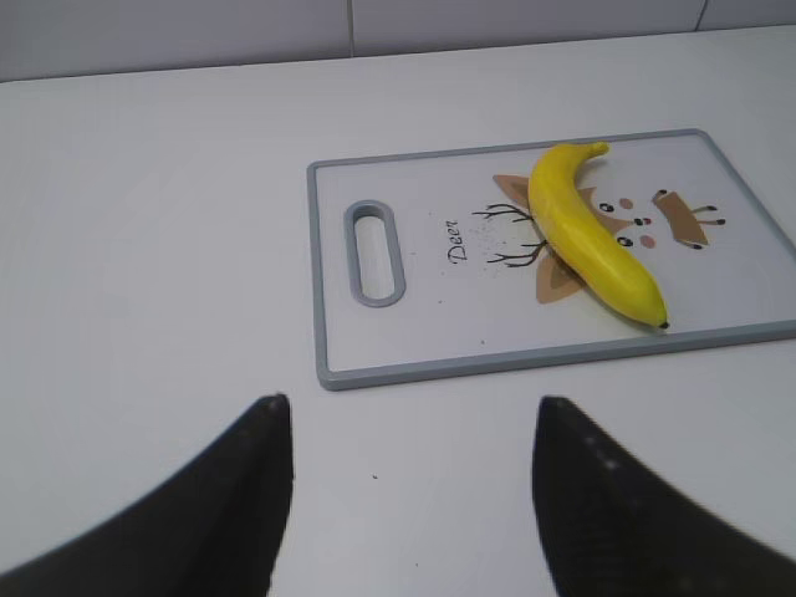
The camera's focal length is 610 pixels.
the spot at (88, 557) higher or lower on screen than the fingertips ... lower
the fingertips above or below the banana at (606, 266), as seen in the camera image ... below
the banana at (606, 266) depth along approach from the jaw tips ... 29 centimeters
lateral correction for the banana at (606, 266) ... right
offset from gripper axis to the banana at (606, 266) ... 13 centimeters right and 6 centimeters down
